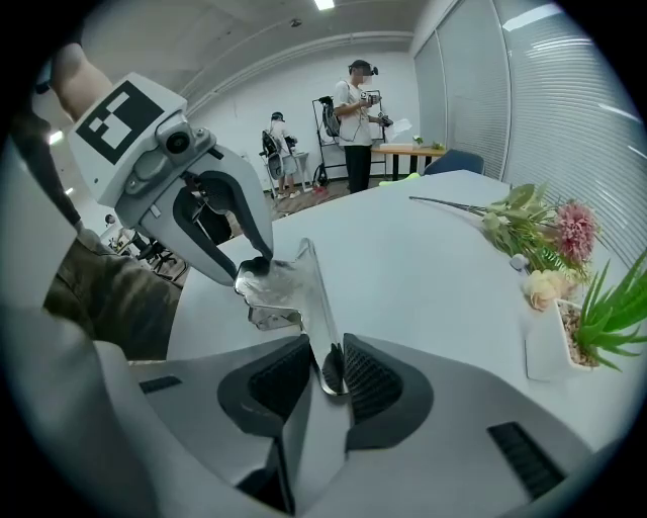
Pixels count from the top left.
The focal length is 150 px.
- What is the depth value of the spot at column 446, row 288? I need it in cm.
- 12.7cm
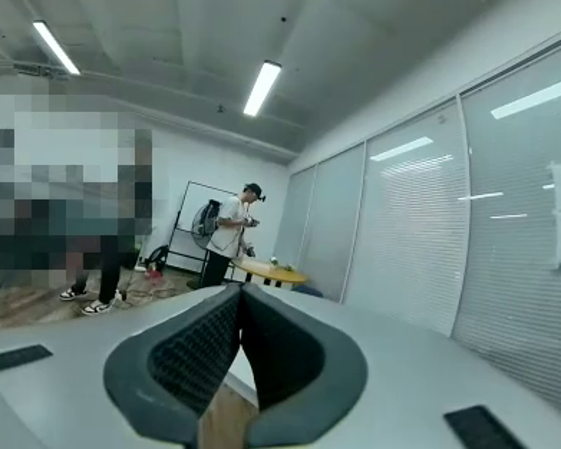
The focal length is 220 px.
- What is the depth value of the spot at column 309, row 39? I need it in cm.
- 214.7cm
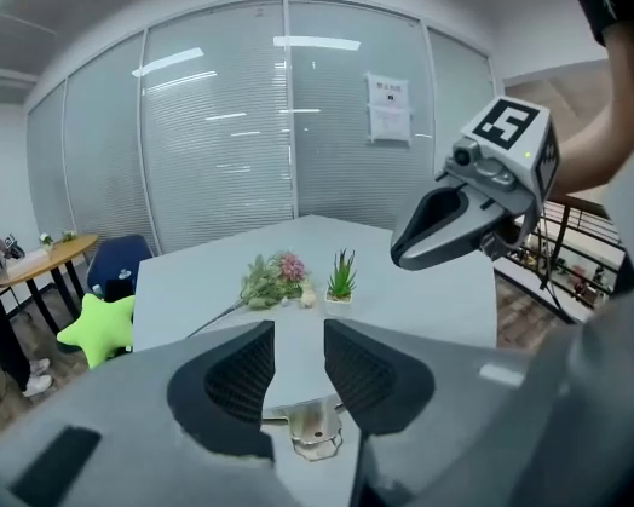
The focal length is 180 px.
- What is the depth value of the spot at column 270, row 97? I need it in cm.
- 85.8cm
